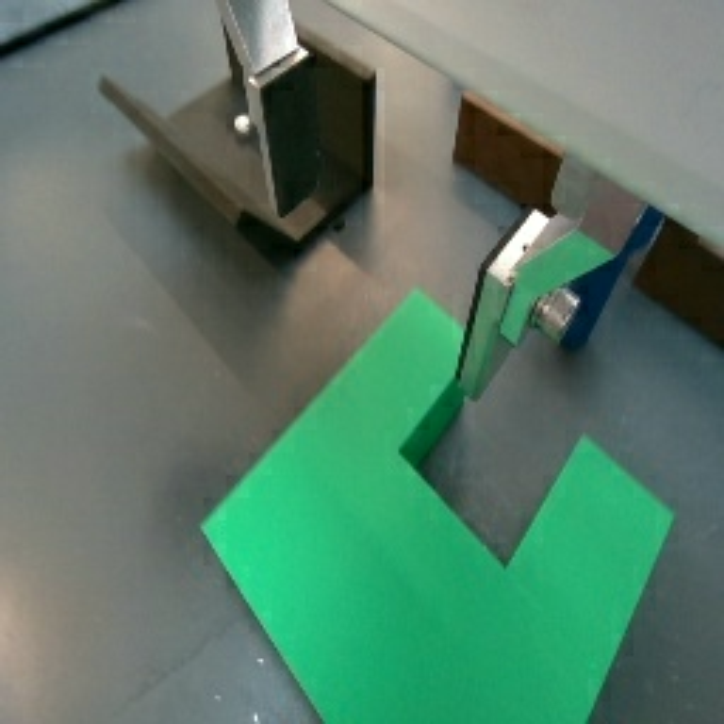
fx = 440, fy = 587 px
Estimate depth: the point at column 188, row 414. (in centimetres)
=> 18.2 centimetres.
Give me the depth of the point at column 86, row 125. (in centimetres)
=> 27.6 centimetres.
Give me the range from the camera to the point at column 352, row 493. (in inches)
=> 5.3 inches.
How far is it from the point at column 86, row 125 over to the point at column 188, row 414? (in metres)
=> 0.189 metres.
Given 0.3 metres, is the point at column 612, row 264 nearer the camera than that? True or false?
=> True.
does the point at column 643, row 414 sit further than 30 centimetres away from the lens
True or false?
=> False.
